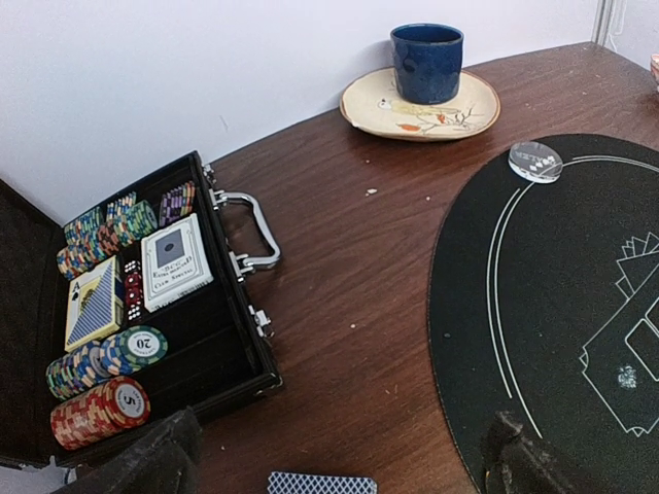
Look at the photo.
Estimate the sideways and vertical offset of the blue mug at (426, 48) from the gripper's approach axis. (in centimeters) Right 9.4 cm, up 16.2 cm.
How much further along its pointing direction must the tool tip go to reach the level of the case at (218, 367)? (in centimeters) ~11.9 cm.
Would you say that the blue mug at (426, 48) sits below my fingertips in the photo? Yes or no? No.
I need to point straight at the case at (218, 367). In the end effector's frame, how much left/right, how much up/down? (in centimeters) Left 9.1 cm, down 8.6 cm.
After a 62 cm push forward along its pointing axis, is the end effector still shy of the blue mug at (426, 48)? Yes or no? No.
